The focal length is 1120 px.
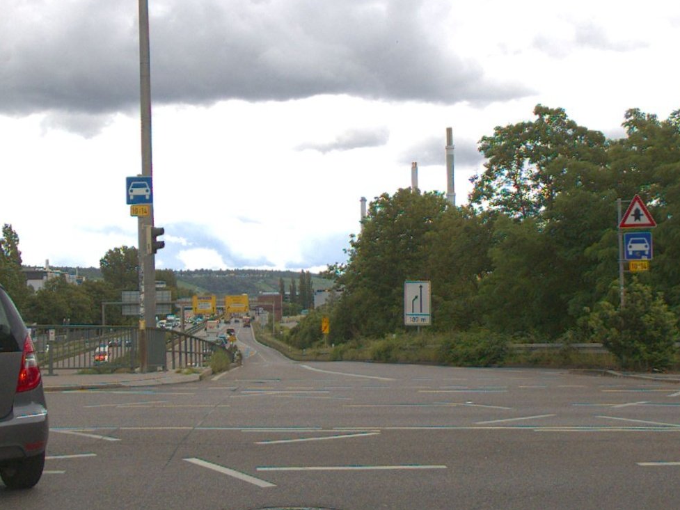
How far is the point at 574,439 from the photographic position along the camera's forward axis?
10468 mm

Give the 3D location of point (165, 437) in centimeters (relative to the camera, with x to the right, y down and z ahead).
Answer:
(-167, 167, 1068)

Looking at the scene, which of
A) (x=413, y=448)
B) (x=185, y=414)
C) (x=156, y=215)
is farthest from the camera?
(x=156, y=215)

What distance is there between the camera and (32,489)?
25.1ft

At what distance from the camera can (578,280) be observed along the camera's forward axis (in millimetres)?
42616

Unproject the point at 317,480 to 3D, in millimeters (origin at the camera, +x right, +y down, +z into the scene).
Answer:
(-163, 1563, 8188)

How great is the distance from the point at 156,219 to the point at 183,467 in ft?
62.9

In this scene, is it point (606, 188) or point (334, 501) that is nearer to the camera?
point (334, 501)

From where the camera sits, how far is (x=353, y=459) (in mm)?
9139

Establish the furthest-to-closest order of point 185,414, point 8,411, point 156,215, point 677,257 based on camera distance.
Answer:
point 677,257 > point 156,215 > point 185,414 > point 8,411

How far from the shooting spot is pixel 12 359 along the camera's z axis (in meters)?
7.09

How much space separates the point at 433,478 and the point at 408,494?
659 millimetres

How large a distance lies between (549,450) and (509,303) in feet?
125

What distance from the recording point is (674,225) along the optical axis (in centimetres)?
3502

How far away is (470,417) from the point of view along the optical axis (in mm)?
12852

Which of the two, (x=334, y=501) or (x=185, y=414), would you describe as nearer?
(x=334, y=501)

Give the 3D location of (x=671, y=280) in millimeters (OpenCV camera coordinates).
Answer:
(10662, 772, 36856)

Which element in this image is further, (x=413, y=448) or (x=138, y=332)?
(x=138, y=332)

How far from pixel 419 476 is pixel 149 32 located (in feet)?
69.6

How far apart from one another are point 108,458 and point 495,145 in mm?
46771

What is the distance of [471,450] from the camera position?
9.75 m

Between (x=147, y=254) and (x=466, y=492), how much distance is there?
20.4 m

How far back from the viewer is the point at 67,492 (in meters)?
7.71
